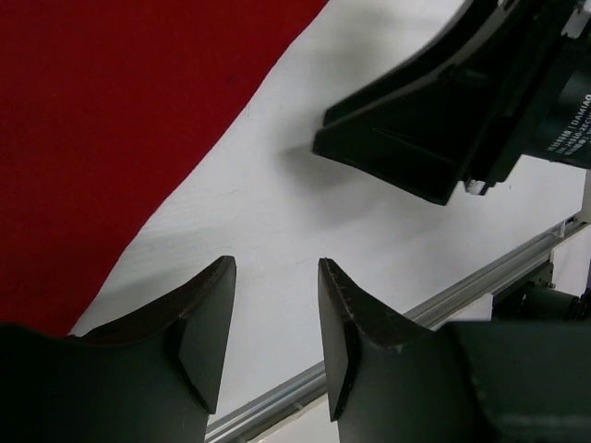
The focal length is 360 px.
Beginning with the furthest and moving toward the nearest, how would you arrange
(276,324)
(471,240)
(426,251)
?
(471,240), (426,251), (276,324)

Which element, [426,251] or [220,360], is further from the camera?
[426,251]

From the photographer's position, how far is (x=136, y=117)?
7.12 inches

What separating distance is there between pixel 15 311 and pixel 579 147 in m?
0.284

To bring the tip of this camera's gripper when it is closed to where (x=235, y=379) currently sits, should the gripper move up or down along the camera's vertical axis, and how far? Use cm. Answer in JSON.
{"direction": "down", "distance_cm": 9.1}

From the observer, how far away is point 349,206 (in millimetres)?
284

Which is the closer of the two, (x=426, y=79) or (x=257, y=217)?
(x=426, y=79)

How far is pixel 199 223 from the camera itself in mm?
213

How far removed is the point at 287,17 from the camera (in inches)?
8.66

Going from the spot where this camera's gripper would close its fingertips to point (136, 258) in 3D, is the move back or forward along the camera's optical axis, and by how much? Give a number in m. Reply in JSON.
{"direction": "forward", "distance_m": 0.045}

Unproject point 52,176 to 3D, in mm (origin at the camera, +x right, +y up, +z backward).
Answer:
(-108, 22, -164)

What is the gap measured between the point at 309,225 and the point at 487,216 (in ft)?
0.898

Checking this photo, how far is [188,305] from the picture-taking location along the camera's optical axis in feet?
0.304

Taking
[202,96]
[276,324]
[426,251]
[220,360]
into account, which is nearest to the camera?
[220,360]

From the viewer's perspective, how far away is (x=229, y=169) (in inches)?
8.57

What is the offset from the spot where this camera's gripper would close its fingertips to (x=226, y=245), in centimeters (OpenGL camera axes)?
(-3.3, 0.4, -7.7)

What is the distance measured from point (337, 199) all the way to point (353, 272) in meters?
0.067

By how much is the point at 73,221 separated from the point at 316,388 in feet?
0.751

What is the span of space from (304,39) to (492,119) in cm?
12.6

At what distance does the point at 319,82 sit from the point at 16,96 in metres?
0.170

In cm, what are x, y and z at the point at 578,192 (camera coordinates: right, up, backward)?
(48.8, 5.5, -60.3)

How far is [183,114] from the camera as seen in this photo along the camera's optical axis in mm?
195

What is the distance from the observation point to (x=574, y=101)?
0.168m

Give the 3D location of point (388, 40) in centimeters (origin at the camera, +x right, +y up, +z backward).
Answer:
(7.7, 14.2, -27.6)

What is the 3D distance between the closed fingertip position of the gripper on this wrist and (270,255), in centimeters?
9.9

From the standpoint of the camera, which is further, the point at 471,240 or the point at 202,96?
the point at 471,240

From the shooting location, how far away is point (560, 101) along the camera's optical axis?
6.63 inches
